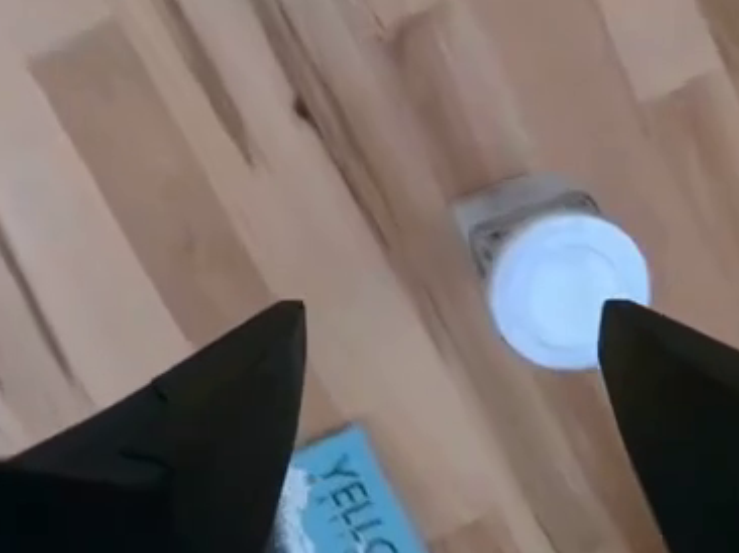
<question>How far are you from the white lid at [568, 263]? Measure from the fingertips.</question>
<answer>3.2 inches</answer>
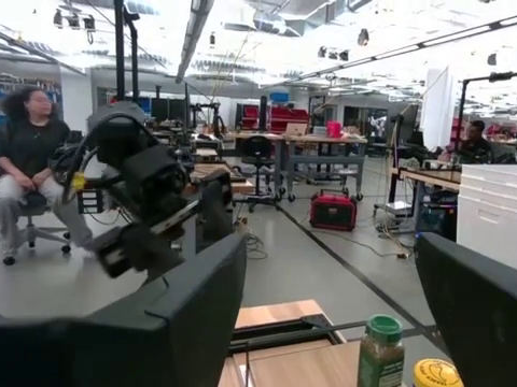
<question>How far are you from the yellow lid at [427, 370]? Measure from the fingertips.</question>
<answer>12.6 inches</answer>
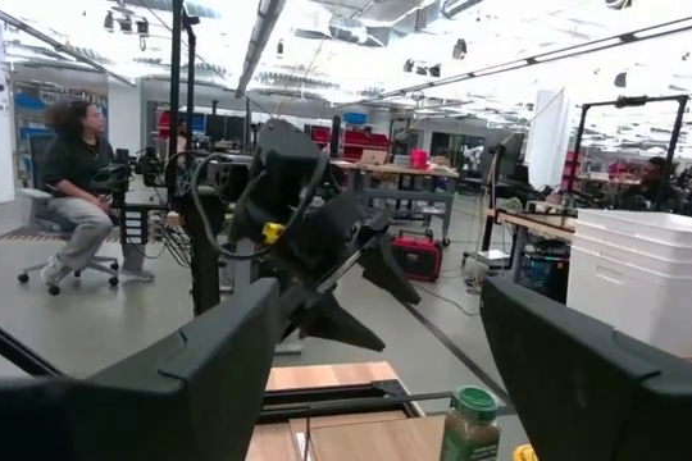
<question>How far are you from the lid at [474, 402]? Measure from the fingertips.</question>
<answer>14.8 inches</answer>
